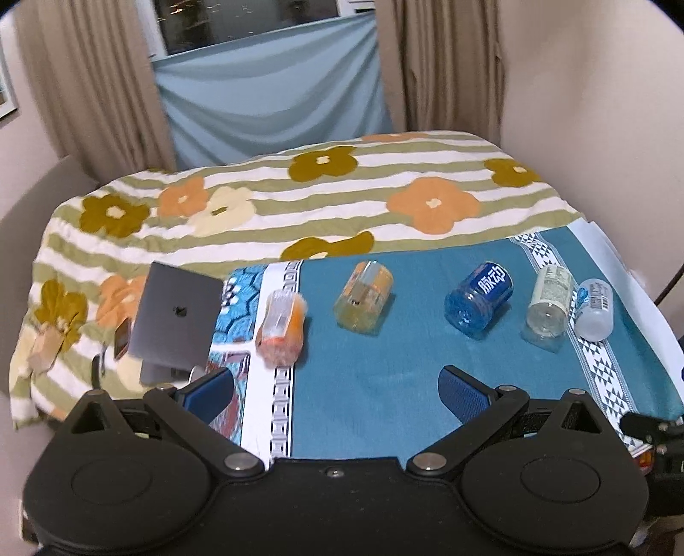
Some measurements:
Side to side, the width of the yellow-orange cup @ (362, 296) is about 56 mm.
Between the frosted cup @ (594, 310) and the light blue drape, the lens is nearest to the frosted cup.
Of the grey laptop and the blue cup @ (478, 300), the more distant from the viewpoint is the grey laptop.
